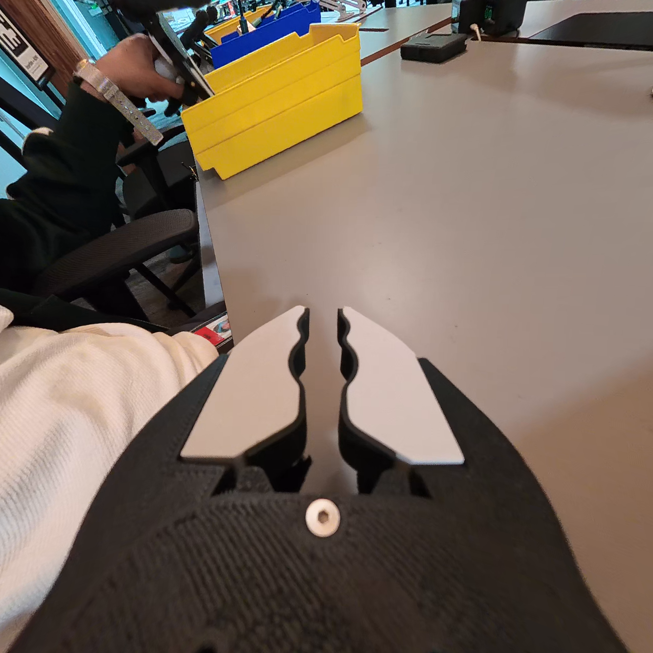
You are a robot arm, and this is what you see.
What's the depth of the grey table located at x=459, y=209 in this frame?
269 mm.
From the camera's point of view, how much farther is the yellow bin located at x=280, y=112 than the white sleeve located at x=65, y=424?
246 mm.
Report the depth value at the black office chair located at x=118, y=245.
355 mm.
Between the surface at x=555, y=159 and the surface at x=614, y=212, which is nearer the lens?
The surface at x=614, y=212.
I need to know: is the surface at x=561, y=539 nearer the camera than the surface at x=228, y=17 is? (yes/no)
Yes.
